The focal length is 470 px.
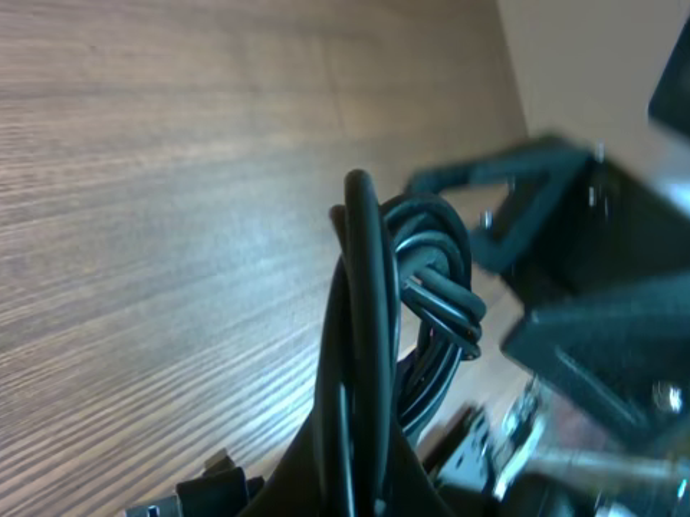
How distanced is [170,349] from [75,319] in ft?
0.20

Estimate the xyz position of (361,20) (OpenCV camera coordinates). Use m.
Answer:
(0.018, -0.255, 0.499)

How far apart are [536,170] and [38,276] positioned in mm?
263

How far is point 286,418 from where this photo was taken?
1.221ft

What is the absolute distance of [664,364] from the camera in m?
0.13

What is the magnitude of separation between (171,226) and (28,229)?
0.275ft

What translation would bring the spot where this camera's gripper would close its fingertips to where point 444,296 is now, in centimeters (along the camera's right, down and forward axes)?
(2.3, -2.5, 1.9)

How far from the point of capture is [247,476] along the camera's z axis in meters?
0.34

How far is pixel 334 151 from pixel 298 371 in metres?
0.21

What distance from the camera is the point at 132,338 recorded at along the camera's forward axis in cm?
29.5

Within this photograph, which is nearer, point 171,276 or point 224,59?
point 171,276

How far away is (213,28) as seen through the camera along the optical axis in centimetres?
36.4

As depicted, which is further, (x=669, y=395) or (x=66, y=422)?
(x=66, y=422)

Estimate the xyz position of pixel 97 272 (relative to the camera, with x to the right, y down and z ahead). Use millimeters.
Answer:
(-150, 8, 285)

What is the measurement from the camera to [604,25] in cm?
69.3

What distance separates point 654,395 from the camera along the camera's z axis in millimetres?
137

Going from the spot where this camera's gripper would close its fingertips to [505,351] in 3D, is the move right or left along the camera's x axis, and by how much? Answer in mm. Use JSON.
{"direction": "right", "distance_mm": 40}

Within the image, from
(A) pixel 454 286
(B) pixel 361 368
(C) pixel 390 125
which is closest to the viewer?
(B) pixel 361 368

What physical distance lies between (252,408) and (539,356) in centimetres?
27.3

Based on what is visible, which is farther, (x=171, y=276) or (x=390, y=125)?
(x=390, y=125)

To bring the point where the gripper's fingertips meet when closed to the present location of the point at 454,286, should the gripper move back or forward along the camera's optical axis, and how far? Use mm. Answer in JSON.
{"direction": "forward", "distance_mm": 22}

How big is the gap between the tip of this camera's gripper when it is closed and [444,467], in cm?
43.1

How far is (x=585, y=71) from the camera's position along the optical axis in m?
0.72

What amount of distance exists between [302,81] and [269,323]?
222 millimetres

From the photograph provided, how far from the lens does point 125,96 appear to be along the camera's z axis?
1.014 feet

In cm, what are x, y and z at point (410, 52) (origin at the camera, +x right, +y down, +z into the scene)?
(7.9, -24.9, 55.9)

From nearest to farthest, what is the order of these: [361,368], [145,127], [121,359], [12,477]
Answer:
1. [361,368]
2. [12,477]
3. [121,359]
4. [145,127]
